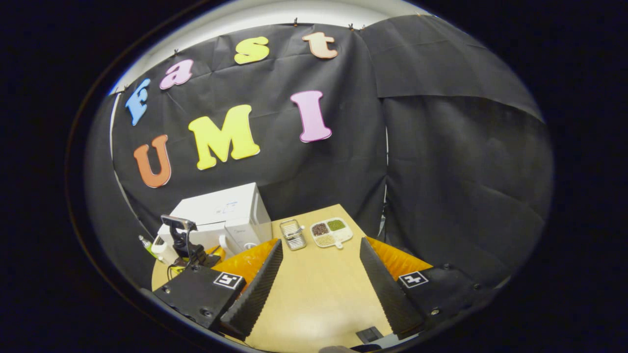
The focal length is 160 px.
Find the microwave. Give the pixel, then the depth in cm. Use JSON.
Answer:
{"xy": [223, 213], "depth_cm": 45.1}

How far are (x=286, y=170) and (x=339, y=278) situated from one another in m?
0.635

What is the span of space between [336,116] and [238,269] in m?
0.862

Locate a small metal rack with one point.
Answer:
[293, 228]

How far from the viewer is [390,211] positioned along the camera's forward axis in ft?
3.597

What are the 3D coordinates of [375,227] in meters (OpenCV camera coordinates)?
(0.514, 0.454, 1.218)

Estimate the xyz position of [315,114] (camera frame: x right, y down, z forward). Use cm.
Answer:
(-0.3, -38.8, 74.7)

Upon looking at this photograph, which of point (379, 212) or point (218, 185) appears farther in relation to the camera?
point (379, 212)

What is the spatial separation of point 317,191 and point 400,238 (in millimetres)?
817

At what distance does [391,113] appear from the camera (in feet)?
2.481

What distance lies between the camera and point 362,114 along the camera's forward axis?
2.628ft

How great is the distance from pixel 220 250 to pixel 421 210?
101.6 cm

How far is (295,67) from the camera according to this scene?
61.5 cm

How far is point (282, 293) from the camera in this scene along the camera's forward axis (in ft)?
1.200

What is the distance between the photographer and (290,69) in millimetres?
616

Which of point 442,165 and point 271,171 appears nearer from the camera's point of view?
point 442,165

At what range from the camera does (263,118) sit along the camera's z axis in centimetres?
70.5

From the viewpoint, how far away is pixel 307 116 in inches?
29.27

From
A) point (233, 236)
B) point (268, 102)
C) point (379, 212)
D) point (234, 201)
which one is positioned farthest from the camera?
point (379, 212)
